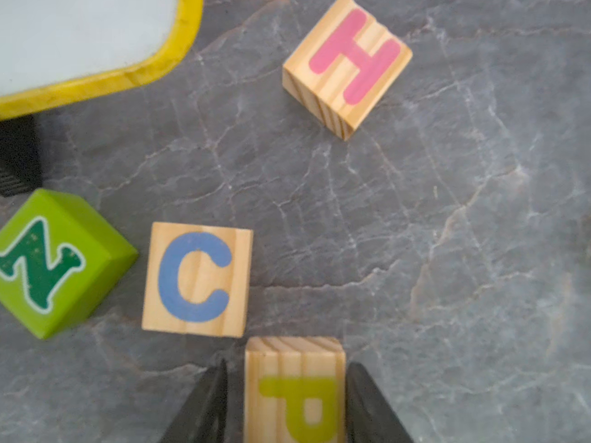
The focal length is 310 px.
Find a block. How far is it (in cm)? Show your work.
Location: (348, 59)
Edge pixels: (307, 36), (380, 97)
Span in pixels = √((380 − 307)² + (97 − 36)²) = 95 px
Physical span ≈ 2.9 cm
Distance = focal length × physical span ÷ span in pixels = 310 × 2.9 ÷ 95 = 9.5 cm
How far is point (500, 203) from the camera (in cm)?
10.7
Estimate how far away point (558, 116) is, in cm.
10.9
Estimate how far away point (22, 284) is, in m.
0.09
